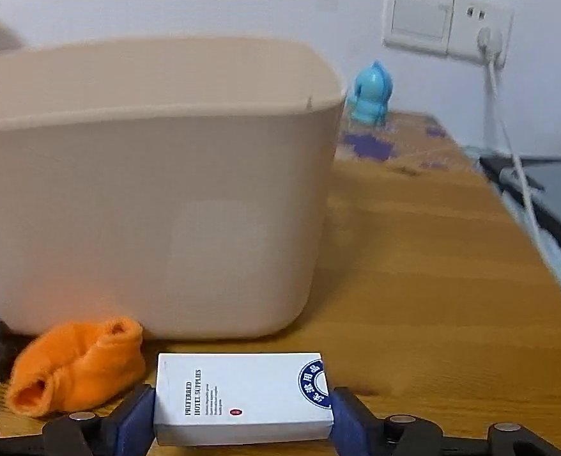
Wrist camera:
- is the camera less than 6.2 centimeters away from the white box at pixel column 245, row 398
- no
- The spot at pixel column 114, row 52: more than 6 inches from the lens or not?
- yes
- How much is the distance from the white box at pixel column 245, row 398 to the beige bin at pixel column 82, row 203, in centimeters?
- 9.2 centimeters
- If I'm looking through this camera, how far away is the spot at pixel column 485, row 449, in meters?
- 0.084 meters
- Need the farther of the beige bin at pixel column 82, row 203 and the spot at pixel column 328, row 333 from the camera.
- the spot at pixel column 328, row 333
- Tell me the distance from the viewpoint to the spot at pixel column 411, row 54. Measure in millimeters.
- 577 millimeters
